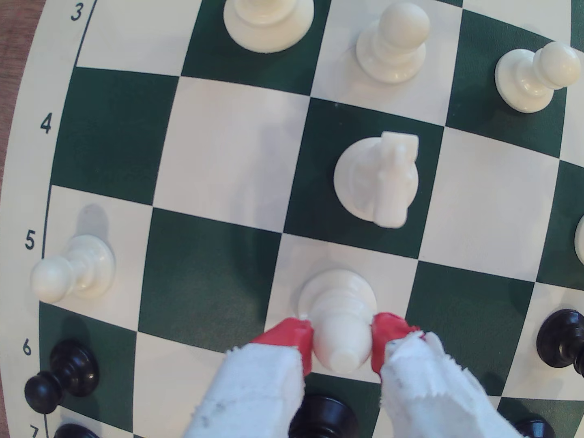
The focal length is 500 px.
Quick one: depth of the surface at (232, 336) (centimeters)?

13.5

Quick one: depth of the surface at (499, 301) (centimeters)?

13.0

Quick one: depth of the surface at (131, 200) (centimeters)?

13.3

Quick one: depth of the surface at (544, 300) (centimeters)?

12.9

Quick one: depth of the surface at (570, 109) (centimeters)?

12.4

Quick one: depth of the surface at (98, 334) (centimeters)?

13.7

